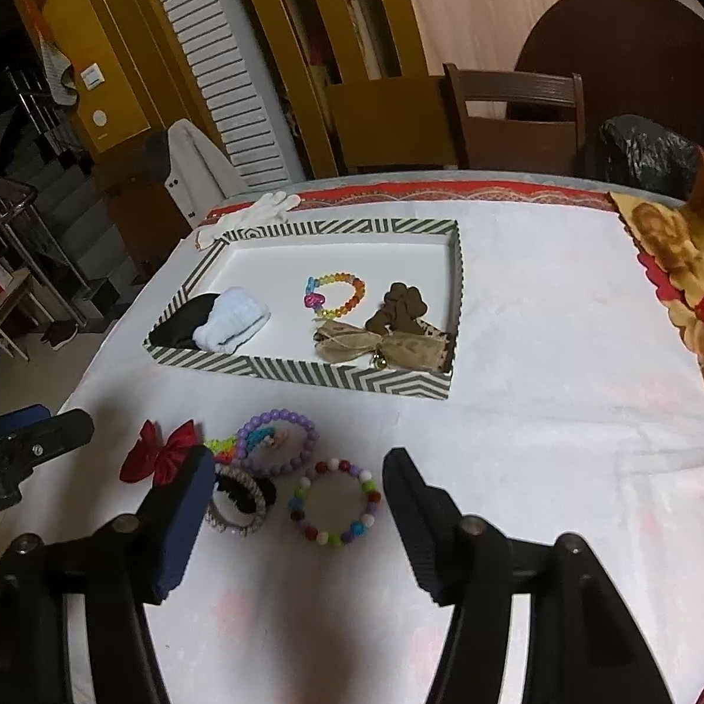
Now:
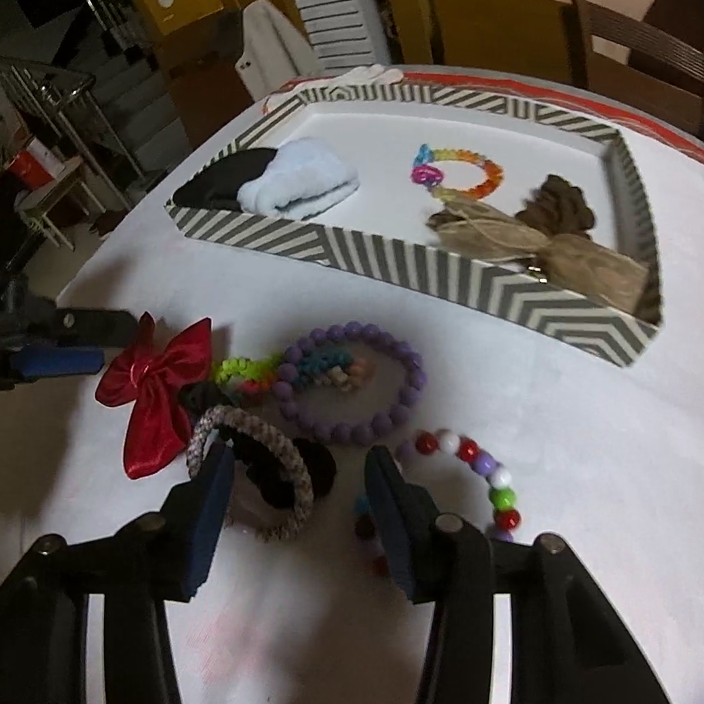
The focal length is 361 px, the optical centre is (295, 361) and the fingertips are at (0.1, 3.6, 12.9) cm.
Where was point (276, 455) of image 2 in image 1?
[241, 482]
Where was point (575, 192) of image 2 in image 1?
[410, 292]
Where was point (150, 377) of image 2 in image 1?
[161, 458]
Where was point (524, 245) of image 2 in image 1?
[367, 344]
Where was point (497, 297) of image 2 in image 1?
[351, 381]
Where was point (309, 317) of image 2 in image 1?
[248, 410]
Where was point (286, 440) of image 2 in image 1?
[244, 473]
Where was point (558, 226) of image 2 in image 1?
[394, 323]
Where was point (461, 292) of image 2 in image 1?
[332, 381]
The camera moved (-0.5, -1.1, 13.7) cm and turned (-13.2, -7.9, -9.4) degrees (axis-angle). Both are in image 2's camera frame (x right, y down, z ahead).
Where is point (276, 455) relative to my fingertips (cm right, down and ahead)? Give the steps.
Same point in image 1: (241, 482)
Lens distortion: too large to triangulate
Depth ≈ 13.1 cm
Right of the camera = (x - centre x) × depth / focal length = (276 - 295) × 13.1 / 361 = -0.7 cm
Down from the camera = (y - centre y) × depth / focal length = (455 - 361) × 13.1 / 361 = 3.4 cm
Offset = (right, down, depth) - fingertips = (-0.7, 3.4, 13.1) - (0.1, 3.6, 12.9) = (-0.8, -0.2, 0.2) cm
Would the fingertips close on that exact spot? yes
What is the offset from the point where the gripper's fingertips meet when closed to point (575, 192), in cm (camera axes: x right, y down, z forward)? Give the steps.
Same point in image 1: (410, 292)
Lens distortion: too large to triangulate
Depth ≈ 15.4 cm
Right of the camera ≈ 17.4 cm
Down from the camera ≈ -10.5 cm
Offset = (right, down, depth) - fingertips = (17.4, -10.5, 15.4) - (0.1, 3.6, 12.9) = (17.3, -14.1, 2.5) cm
Would the fingertips close on that exact spot? no
